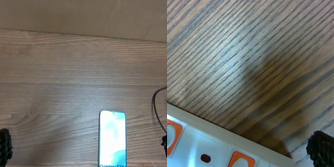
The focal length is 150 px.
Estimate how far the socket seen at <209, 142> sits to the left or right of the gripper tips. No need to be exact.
0.02 m left

